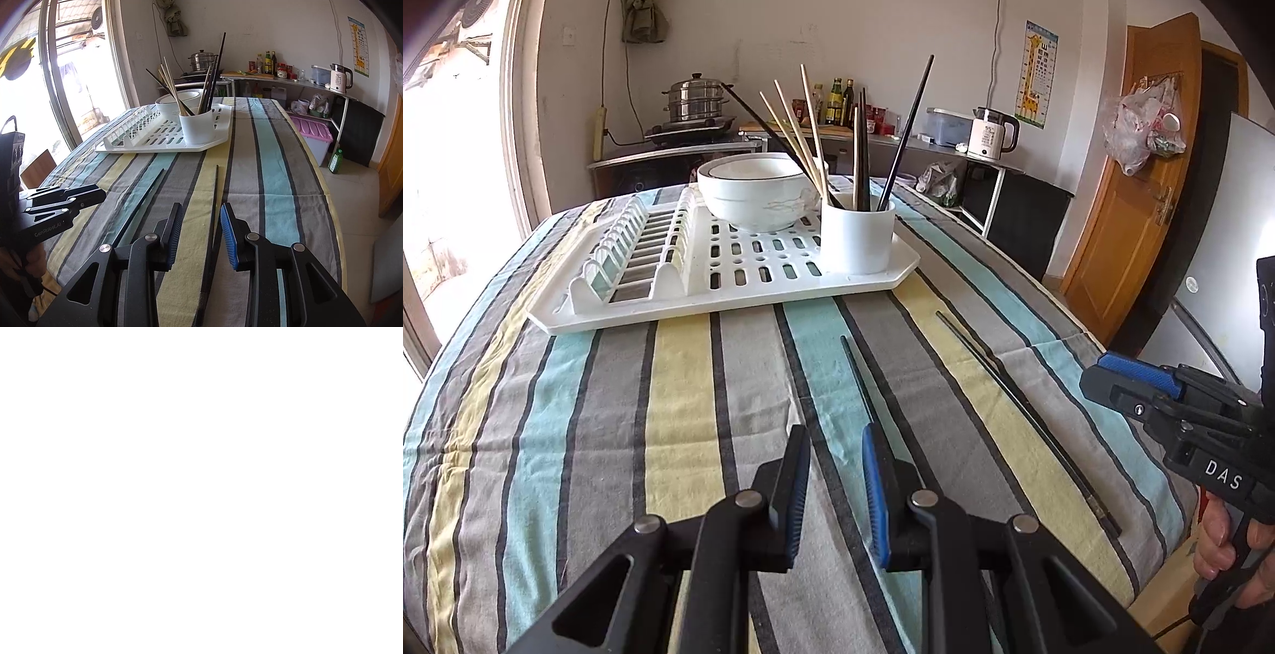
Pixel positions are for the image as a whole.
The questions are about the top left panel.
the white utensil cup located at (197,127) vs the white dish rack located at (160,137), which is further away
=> white dish rack
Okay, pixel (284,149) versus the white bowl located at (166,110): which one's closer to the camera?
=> pixel (284,149)
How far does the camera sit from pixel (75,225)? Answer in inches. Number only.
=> 8
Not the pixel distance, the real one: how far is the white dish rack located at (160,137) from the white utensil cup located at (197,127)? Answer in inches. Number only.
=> 5
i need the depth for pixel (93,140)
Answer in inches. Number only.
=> 19
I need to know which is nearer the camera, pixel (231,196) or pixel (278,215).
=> pixel (278,215)
